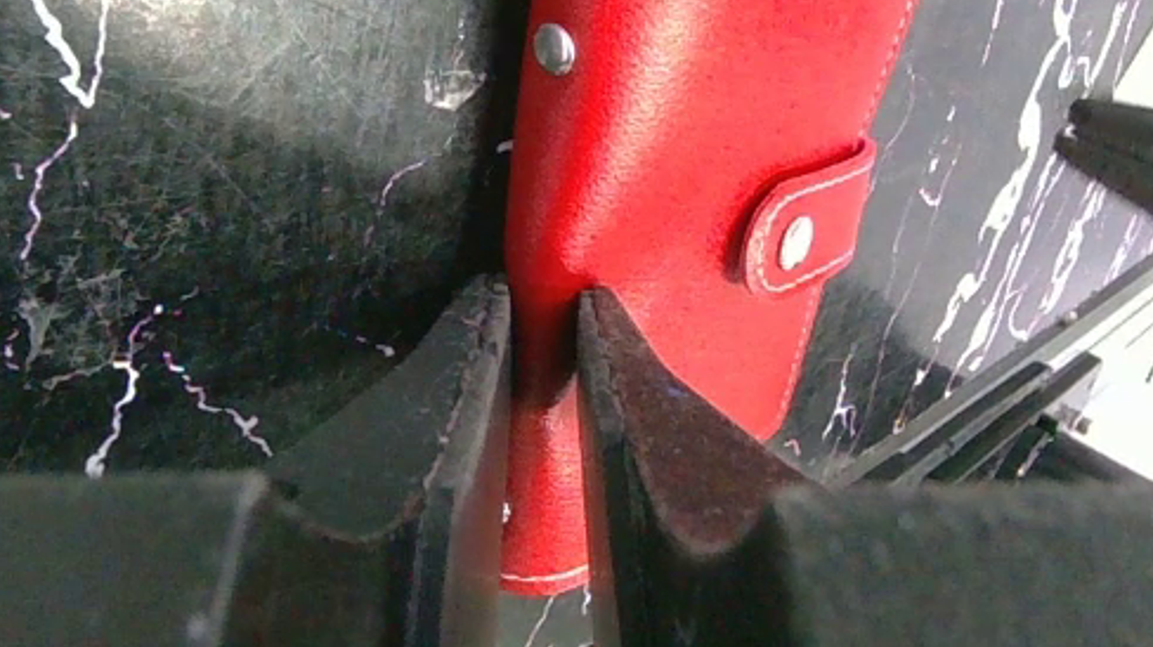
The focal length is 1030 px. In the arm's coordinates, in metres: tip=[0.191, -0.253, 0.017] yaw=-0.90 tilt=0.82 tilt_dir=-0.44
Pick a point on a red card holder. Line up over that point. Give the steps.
Red card holder: pixel (724, 8)
Spot straight below the gripper: (539, 305)
Gap right in the image ≈ 0.021 m
Gap up in the image ≈ 0.044 m
Image right, in the arm's axes = (cos(yaw), sin(yaw)) = (cos(-0.90), sin(-0.90)) = (0.622, -0.783)
Image up, in the arm's axes = (-sin(yaw), cos(yaw)) = (0.783, 0.622)
Move = gap right · image right + gap up · image up = 0.021 · (0.622, -0.783) + 0.044 · (0.783, 0.622) = (0.048, 0.011) m
Target = tip + move = (0.191, -0.253) + (0.048, 0.011) = (0.239, -0.242) m
Distance to move = √(0.048² + 0.011²) = 0.049 m
Lined up before the move (within 0.02 m)? 0.049 ≥ 0.02, so no
